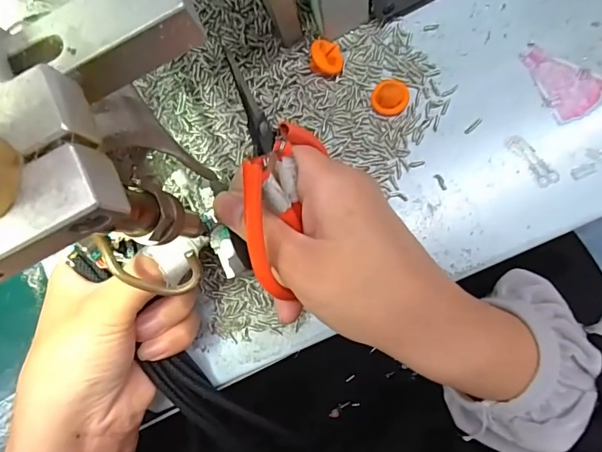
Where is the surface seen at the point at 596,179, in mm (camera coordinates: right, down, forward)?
(150, -24, 219)

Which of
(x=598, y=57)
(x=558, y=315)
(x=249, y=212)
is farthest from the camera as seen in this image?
(x=598, y=57)

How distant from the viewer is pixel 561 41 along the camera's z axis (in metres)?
0.227

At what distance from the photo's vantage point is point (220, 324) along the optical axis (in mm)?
241

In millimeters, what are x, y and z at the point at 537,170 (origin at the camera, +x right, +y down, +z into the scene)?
(123, -29, 224)

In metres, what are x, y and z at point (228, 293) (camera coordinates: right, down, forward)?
(-0.041, 0.038, 0.243)

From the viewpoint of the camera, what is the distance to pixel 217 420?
227 millimetres

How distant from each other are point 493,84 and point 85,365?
239 mm

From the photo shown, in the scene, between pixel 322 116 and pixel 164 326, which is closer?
pixel 164 326

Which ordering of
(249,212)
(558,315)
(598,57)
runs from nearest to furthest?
(249,212), (558,315), (598,57)

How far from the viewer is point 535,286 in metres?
0.208

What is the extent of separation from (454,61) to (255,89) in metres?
0.111

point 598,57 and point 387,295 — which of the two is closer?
point 387,295

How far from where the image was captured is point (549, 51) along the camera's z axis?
8.98 inches

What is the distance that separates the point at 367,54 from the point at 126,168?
5.86 inches

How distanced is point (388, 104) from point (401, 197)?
0.167ft

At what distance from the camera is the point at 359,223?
169mm

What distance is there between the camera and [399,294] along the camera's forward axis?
16.9 centimetres

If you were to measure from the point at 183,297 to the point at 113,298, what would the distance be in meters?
0.035

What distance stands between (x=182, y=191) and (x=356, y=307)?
9.5 cm

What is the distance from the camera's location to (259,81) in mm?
246

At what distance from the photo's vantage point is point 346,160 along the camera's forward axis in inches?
9.40

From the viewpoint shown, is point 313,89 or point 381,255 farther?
point 313,89
